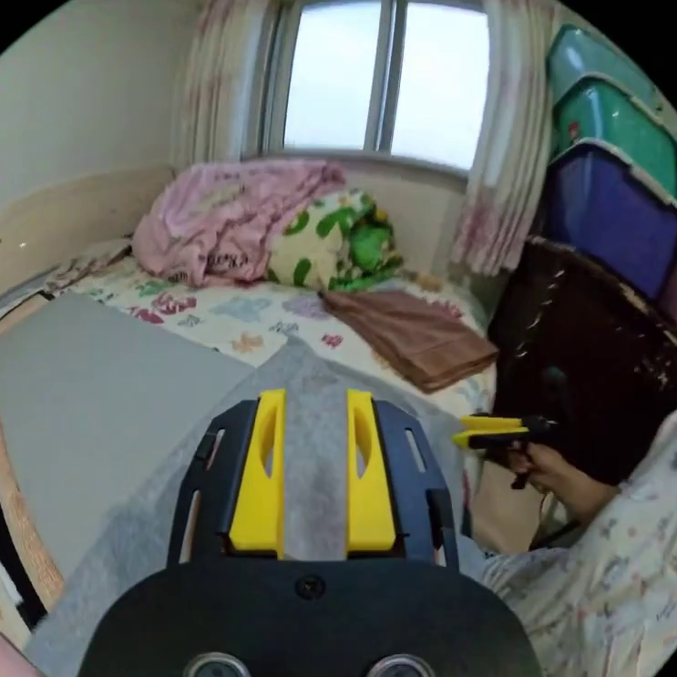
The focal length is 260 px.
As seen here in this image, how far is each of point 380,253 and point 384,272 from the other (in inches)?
5.51

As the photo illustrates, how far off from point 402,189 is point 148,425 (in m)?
1.623

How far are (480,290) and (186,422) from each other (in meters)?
1.560

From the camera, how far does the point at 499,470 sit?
1.041 m

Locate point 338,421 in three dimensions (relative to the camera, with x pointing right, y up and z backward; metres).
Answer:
(0.001, -0.139, -0.418)

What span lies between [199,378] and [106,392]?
20.7cm

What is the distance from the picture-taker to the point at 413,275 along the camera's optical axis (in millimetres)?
1380

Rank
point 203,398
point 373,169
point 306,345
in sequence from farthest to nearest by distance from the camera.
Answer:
point 373,169 > point 306,345 > point 203,398

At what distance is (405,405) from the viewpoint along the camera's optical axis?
47.6 cm

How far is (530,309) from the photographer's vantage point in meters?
0.761

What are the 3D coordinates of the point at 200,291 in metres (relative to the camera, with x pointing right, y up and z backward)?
(-0.502, 0.192, -0.868)

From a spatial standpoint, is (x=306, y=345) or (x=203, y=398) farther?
(x=306, y=345)

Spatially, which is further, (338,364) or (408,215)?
(408,215)

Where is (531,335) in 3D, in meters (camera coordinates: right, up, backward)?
(0.634, 0.036, -0.718)

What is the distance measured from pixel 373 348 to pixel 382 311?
0.607 feet

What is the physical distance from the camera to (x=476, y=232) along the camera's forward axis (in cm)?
116.0

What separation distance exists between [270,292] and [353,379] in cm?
53.6

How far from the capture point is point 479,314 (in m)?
1.127

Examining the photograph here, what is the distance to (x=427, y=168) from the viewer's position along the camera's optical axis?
4.233 feet

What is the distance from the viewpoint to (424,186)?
4.368 ft

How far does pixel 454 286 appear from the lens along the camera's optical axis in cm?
138.6

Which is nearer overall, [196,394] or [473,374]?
[196,394]

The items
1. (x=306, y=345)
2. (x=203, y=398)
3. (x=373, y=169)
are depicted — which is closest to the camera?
(x=203, y=398)
